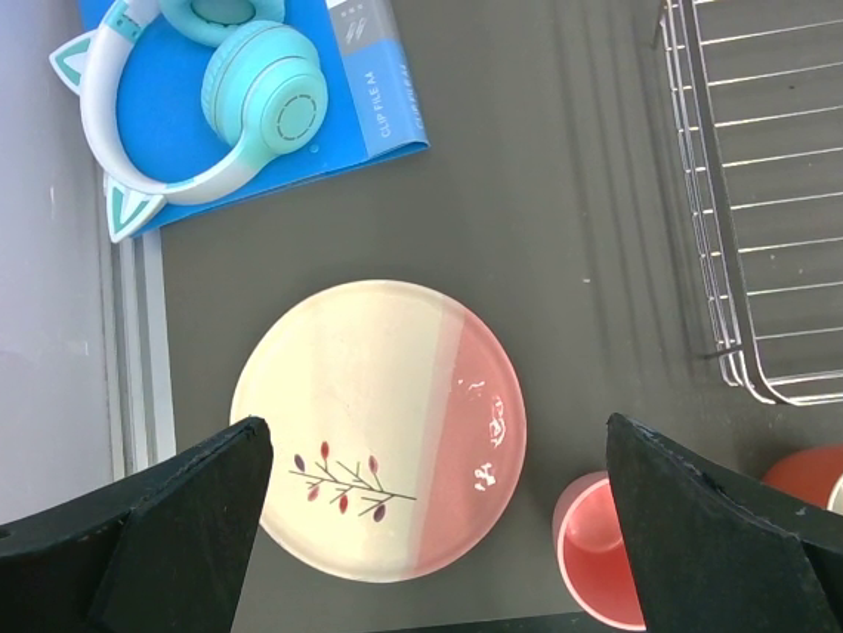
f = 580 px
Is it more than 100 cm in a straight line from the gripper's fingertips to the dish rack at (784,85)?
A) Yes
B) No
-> B
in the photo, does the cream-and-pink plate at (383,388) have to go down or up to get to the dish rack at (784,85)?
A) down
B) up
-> B
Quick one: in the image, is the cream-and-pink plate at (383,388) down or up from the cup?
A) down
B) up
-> B
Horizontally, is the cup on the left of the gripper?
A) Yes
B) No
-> B
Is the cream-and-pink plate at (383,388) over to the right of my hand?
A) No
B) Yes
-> A
